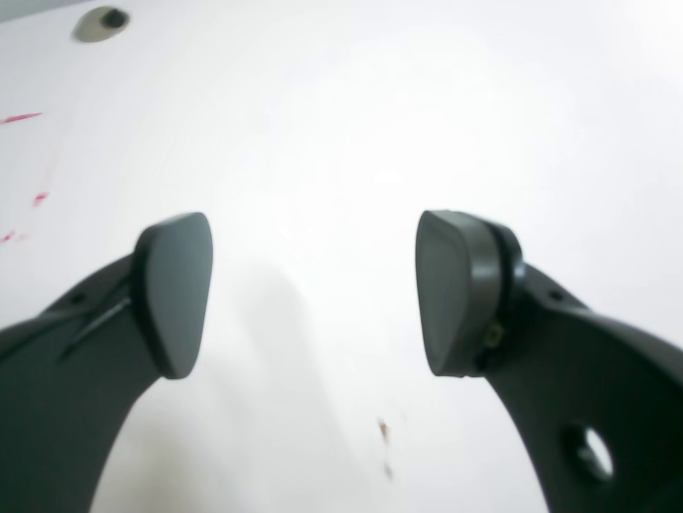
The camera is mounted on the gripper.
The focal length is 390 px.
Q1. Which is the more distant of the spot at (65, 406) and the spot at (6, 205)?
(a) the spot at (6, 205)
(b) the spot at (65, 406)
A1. (a) the spot at (6, 205)

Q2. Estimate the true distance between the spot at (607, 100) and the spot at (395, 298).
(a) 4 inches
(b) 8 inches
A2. (b) 8 inches

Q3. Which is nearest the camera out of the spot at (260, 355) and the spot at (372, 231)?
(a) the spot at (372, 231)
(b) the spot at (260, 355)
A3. (b) the spot at (260, 355)

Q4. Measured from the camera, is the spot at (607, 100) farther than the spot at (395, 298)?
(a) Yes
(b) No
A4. (a) Yes

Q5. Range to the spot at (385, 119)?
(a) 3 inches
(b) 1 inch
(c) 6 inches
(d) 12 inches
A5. (d) 12 inches

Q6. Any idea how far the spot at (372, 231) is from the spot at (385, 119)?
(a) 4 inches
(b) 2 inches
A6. (a) 4 inches

